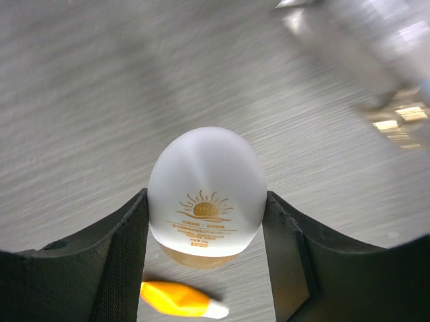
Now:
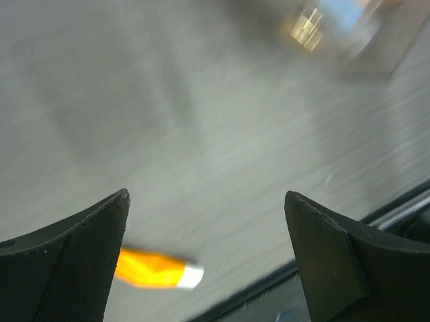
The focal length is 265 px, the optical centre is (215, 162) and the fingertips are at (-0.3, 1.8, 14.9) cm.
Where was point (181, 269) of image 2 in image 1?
[205, 305]
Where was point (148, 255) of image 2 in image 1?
[173, 287]
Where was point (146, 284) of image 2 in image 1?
[170, 313]
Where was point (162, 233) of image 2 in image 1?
[189, 267]
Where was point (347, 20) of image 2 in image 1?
out of view
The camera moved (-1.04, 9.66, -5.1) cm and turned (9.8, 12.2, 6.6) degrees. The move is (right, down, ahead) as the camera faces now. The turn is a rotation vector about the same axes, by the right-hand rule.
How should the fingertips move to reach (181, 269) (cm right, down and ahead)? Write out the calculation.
In image 1: (205, 305)
Lens distortion: small
Corrected for the turn = (205, 305) rotated by (-9.8, -12.2, -6.6) degrees = (165, 379)
Parallax in y = 379 - 269 = 110 px
Pixels from centre = 379 - 162 = 217 px
Depth = (focal length × move down - pixels from centre × move ahead) / parallax = (265 × 9.66 - 217 × (-5.1)) / 110 = (2559.9 - (-1106.7)) / 110 = 3666.6 / 110 = 33.3 cm
Right of the camera ≈ -4.4 cm
Down from the camera ≈ 13.6 cm
From the fingertips = (right, down, depth) - fingertips = (-4.4, 13.6, 33.3) - (-0.3, 1.8, 14.9) = (-4.1, 11.8, 18.4) cm
Between the fingers? no
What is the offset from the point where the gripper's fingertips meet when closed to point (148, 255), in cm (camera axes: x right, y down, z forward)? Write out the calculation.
In image 1: (173, 287)
Lens distortion: small
Corrected for the turn = (173, 287) rotated by (-9.8, -12.2, -6.6) degrees = (124, 366)
Parallax in y = 366 - 255 = 111 px
Pixels from centre = 366 - 162 = 204 px
Depth = (focal length × move down - pixels from centre × move ahead) / parallax = (265 × 9.66 - 204 × (-5.1)) / 111 = (2559.9 - (-1040.4)) / 111 = 3600.3 / 111 = 32.4 cm
Right of the camera ≈ -8.3 cm
Down from the camera ≈ 11.5 cm
From the fingertips = (right, down, depth) - fingertips = (-8.3, 11.5, 32.4) - (-0.3, 1.8, 14.9) = (-8.0, 9.7, 17.5) cm
Between the fingers? no
